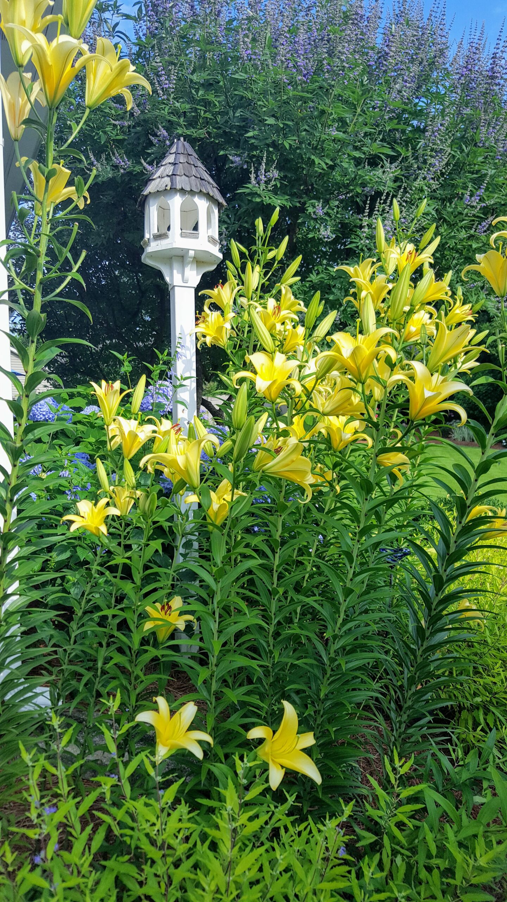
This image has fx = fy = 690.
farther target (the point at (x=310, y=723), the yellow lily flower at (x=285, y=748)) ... the point at (x=310, y=723)
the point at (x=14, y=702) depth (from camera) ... 1.82 m
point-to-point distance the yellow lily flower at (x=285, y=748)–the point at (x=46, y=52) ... 1.66 m
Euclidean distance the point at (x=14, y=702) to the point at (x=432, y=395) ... 1.36 m
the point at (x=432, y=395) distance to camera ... 1.71 m
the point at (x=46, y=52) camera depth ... 1.58 m
